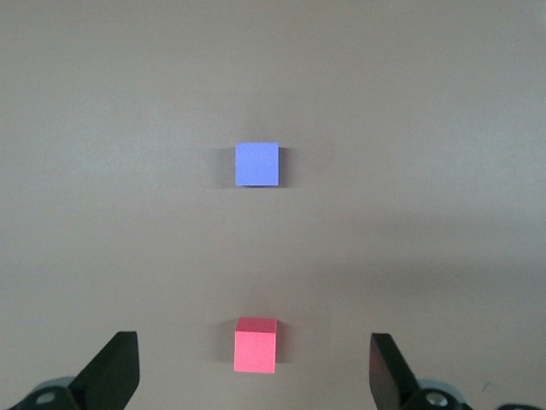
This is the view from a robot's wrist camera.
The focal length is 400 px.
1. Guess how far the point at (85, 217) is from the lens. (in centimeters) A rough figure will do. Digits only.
63
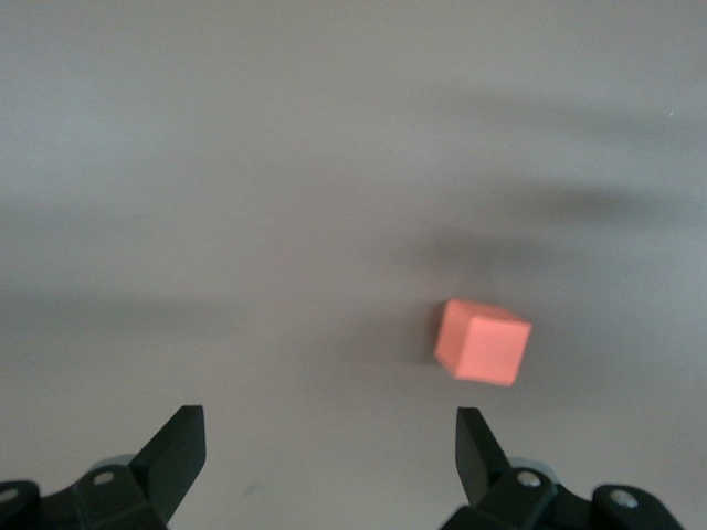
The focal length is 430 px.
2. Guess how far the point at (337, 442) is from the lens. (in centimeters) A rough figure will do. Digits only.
46
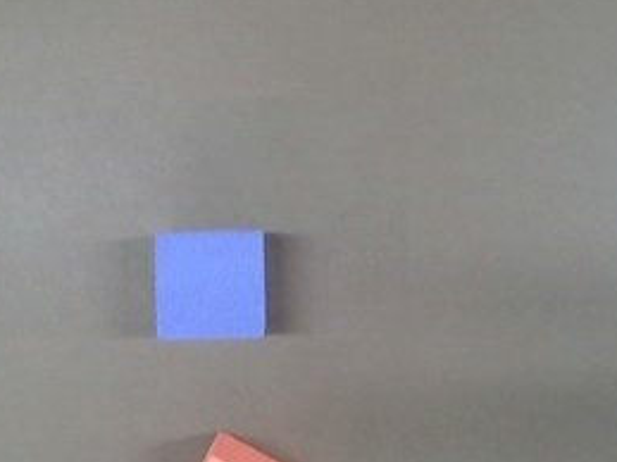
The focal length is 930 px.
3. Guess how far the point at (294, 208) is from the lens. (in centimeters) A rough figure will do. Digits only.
58
